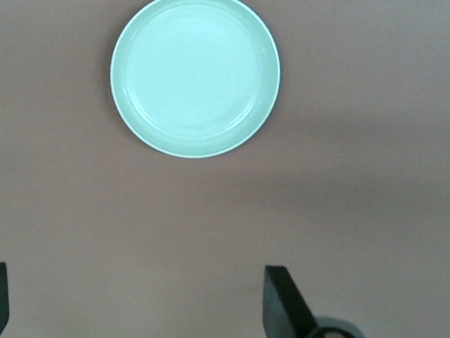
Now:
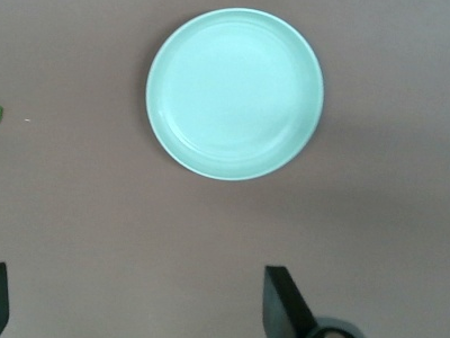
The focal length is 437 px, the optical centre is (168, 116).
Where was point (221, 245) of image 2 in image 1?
[193, 223]
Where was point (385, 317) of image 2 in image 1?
[356, 285]
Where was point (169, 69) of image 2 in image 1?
[131, 53]
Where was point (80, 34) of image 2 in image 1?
[44, 23]
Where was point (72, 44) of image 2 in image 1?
[37, 33]
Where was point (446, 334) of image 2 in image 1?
[415, 298]
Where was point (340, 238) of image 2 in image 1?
[308, 210]
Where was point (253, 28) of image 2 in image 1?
[210, 9]
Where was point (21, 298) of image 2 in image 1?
hidden
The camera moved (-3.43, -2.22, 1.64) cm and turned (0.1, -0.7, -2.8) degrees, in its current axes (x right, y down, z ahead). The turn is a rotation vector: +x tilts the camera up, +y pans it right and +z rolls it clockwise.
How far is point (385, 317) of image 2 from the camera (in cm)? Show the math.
Match in image 1: (356, 285)
Lens distortion: small
Without the rotation = (356, 285) rotated by (-0.1, 0.7, 2.8) degrees = (354, 296)
Parallax in x = 354 - 385 = -31 px
Pixels from centre = 354 - 168 = 186 px
Depth = (focal length * move right - pixels from centre * move ahead) / parallax = (437 * (-3.43) - 186 * 1.64) / (-31) = (-1498.91 - 305.04) / (-31) = -1803.95 / (-31) = 58.2 cm
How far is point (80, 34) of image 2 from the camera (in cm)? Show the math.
Match in image 1: (44, 23)
Lens distortion: small
Without the rotation = (44, 23) rotated by (-0.1, 0.7, 2.8) degrees = (54, 18)
Parallax in x = 54 - 80 = -26 px
Pixels from centre = 54 - 168 = -114 px
Depth = (focal length * move right - pixels from centre * move ahead) / parallax = (437 * (-3.43) - (-114) * 1.64) / (-26) = (-1498.91 - (-186.96)) / (-26) = -1311.95 / (-26) = 50.5 cm
